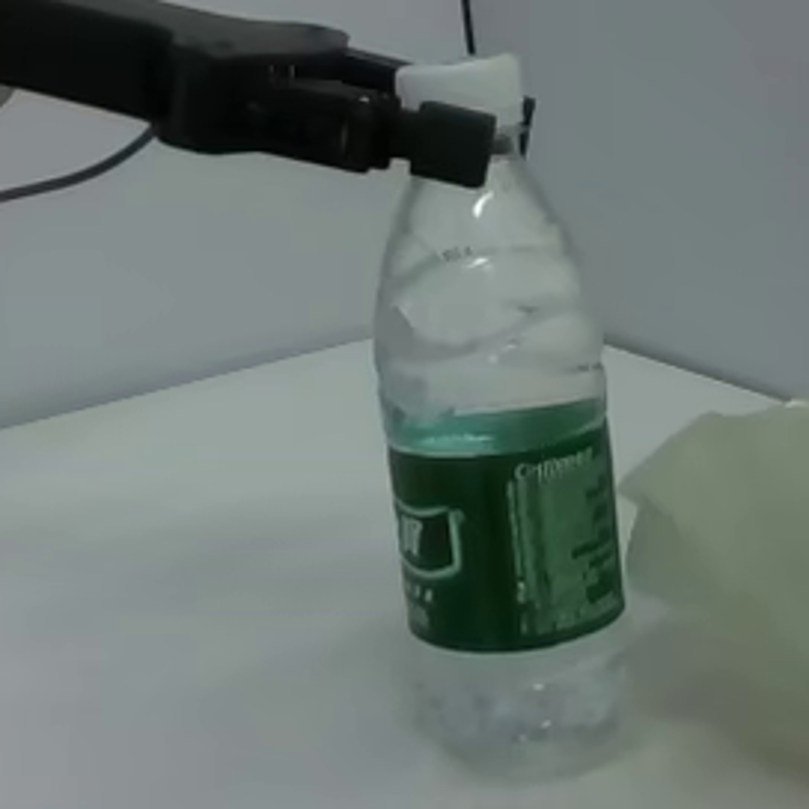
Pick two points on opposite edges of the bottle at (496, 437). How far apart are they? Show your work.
Real span ≈ 18.9 cm
Edges: (465, 63), (524, 772)
Apparent span = √((524 - 465)² + (772 - 63)²) = 711 px
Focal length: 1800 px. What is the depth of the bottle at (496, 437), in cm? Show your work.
Distance from the camera = focal length · real span / apparent span = 1800 · 18.9 / 711 = 47.8 cm
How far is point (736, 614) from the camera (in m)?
0.439
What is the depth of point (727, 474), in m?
0.545
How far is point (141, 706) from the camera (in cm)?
54.9
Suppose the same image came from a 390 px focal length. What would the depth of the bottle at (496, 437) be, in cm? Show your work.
Distance from the camera = focal length · real span / apparent span = 390 · 18.9 / 711 = 10.4 cm
